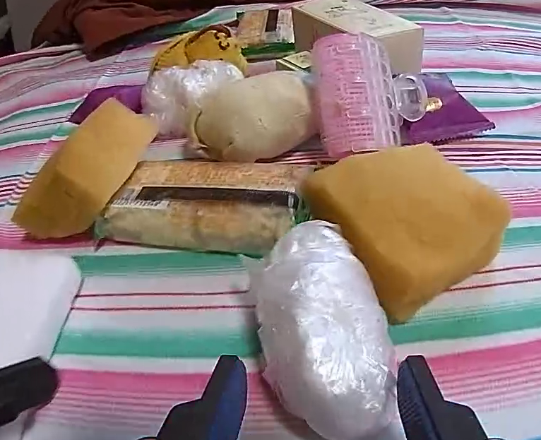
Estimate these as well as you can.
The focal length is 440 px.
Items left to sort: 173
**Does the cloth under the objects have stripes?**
Yes, the cloth is striped.

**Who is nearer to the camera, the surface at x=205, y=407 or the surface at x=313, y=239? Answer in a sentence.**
In this photo, of the surface at x=205, y=407 and the surface at x=313, y=239, the one closer to the camera is the surface at x=205, y=407.

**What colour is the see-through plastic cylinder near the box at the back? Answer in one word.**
Pink

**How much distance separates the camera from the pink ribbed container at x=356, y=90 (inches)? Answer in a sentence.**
The z-distance from the camera to the pink ribbed container at x=356, y=90 is 8.2 in.

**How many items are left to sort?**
There are 173 items left to sort.

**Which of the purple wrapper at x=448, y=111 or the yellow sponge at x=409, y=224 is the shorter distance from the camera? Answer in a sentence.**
In this photo, of the purple wrapper at x=448, y=111 and the yellow sponge at x=409, y=224, the one closer to the camera is the yellow sponge.

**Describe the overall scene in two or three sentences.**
A collection of small items is laid out on a striped cloth, including spongy-looking blocks, wrapped packets, a plastic-wrapped bundle and a box. The dark tips of a gripper show at the bottom, on either side of the plastic-wrapped bundle.

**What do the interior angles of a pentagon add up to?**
540 degrees

